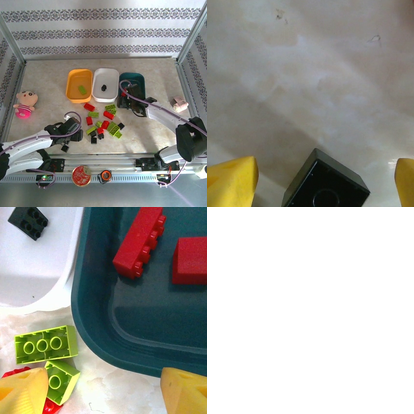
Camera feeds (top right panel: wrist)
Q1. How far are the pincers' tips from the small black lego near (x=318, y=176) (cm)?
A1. Approx. 0.7 cm.

